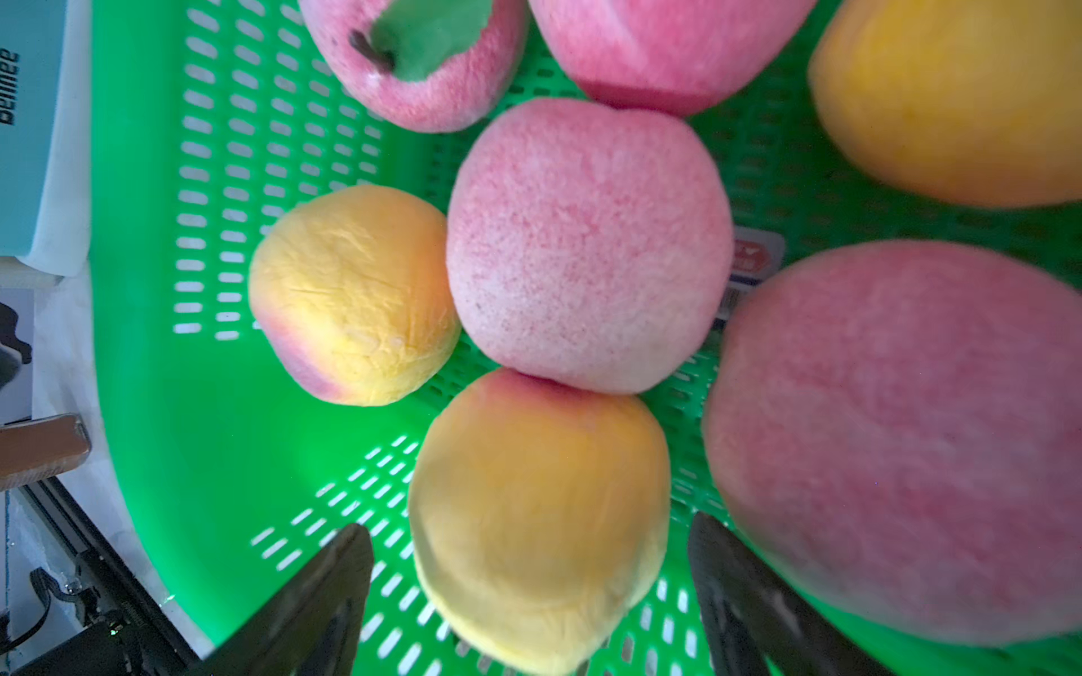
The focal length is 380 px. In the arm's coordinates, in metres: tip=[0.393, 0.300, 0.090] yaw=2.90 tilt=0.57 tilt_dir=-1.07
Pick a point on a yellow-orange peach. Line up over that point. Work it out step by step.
Yellow-orange peach: pixel (538, 467)
Spot straight below the gripper: (530, 541)
Offset right in the picture ≈ 0.004 m
Offset up in the picture ≈ 0.021 m
Picture right, in the arm's axes = (cos(yaw), sin(yaw)) = (cos(2.90), sin(2.90)) = (-0.971, 0.239)
Picture up, in the arm's axes = (-sin(yaw), cos(yaw)) = (-0.239, -0.971)
Move = offset right × picture right + offset up × picture up = 0.004 × (-0.971, 0.239) + 0.021 × (-0.239, -0.971) = (-0.009, -0.019) m
Goal = tip + move = (0.393, 0.300) + (-0.009, -0.019) = (0.384, 0.281) m
Distance to move = √((-0.009)² + (-0.019)²) = 0.021 m
Lined up before moving (within 0.02 m)? 0.021 ≥ 0.02, so no
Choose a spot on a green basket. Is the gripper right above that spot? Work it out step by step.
Green basket: pixel (176, 421)
Spot straight below the gripper: (530, 541)
Offset right in the picture ≈ -0.131 m
Offset up in the picture ≈ 0.016 m
Picture right, in the arm's axes = (cos(yaw), sin(yaw)) = (cos(2.90), sin(2.90)) = (-0.971, 0.239)
Picture up, in the arm's axes = (-sin(yaw), cos(yaw)) = (-0.239, -0.971)
Move = offset right × picture right + offset up × picture up = -0.131 × (-0.971, 0.239) + 0.016 × (-0.239, -0.971) = (0.123, -0.047) m
Goal = tip + move = (0.393, 0.300) + (0.123, -0.047) = (0.516, 0.253) m
Distance to move = √(0.123² + (-0.047)²) = 0.132 m
Lined up (within 0.02 m)? 0.132 ≥ 0.02, so no
